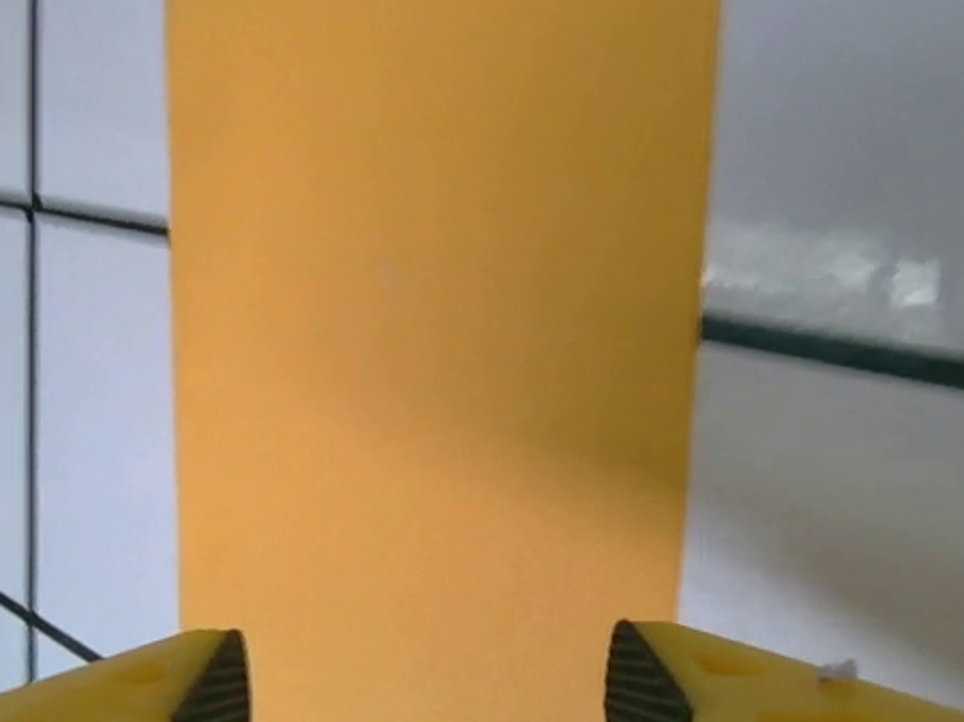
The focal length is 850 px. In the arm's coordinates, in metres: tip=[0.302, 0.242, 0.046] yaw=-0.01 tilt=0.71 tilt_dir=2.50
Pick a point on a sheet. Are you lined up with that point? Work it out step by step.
Sheet: pixel (444, 264)
Spot straight below the gripper: (567, 580)
Offset right in the picture ≈ -0.018 m
Offset up in the picture ≈ 0.046 m
Picture right, in the arm's axes = (cos(yaw), sin(yaw)) = (cos(-0.01), sin(-0.01)) = (1.000, -0.010)
Picture up, in the arm's axes = (-sin(yaw), cos(yaw)) = (0.010, 1.000)
Move = offset right * picture right + offset up * picture up = -0.018 * (1.000, -0.010) + 0.046 * (0.010, 1.000) = (-0.018, 0.046) m
New position = tip + move = (0.302, 0.242) + (-0.018, 0.046) = (0.284, 0.288) m
Length of the move = sqrt((-0.018)^2 + 0.046^2) = 0.049 m
Lined up (within 0.02 m)? 0.049 >= 0.02, so no
